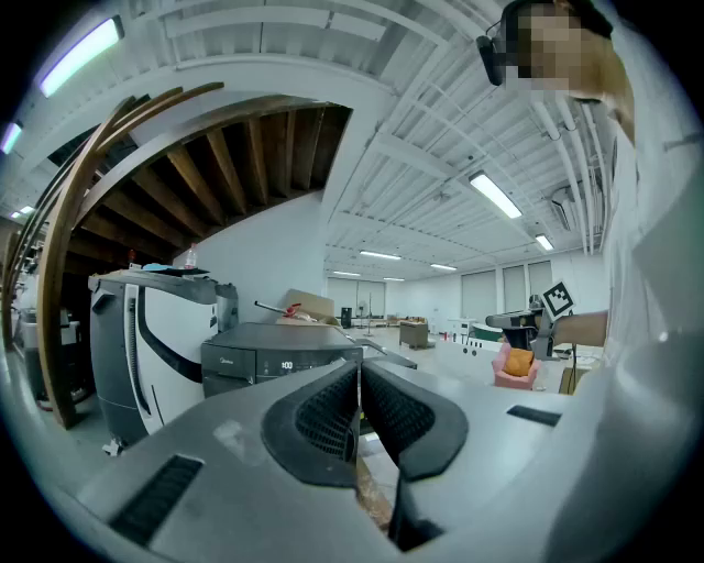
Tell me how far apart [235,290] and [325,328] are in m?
1.069

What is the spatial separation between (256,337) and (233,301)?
96.7cm

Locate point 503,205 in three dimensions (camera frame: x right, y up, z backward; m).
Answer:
(1.785, 0.915, -1.499)

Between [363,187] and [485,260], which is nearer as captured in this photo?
[363,187]

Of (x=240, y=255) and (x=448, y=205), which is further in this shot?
(x=448, y=205)

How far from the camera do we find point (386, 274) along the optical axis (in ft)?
18.606

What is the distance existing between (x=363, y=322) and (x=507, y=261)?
17.728ft

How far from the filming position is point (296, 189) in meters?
1.863

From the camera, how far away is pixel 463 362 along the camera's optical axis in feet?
8.550

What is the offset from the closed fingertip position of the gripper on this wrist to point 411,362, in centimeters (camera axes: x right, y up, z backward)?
(44.4, -59.3, -109.0)

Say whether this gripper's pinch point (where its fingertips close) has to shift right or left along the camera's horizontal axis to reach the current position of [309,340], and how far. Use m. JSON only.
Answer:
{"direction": "left", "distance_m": 0.200}

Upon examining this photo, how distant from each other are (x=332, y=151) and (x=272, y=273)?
4.901 feet

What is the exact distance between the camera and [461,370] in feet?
8.543

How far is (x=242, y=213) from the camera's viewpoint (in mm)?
1592

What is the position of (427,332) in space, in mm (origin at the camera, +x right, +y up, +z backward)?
(2038, -1458, -4342)

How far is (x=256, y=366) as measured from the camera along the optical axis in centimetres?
46.2

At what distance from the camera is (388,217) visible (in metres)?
2.912

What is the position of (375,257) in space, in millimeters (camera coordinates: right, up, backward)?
(617, 683, -4852)

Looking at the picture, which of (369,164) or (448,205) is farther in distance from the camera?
(448,205)

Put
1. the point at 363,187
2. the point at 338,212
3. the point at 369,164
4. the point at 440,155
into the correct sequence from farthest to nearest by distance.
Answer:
the point at 338,212 > the point at 363,187 > the point at 369,164 > the point at 440,155

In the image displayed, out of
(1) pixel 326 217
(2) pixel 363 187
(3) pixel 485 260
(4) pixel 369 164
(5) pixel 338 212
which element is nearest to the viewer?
(4) pixel 369 164

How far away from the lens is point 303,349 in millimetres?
536

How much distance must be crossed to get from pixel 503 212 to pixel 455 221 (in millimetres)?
912

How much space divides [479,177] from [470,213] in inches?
55.47

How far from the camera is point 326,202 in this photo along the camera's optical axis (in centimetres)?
214.6

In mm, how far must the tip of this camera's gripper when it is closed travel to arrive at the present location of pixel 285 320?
1235

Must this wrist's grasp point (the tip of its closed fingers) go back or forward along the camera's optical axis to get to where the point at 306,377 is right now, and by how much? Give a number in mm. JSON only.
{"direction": "back", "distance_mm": 29}
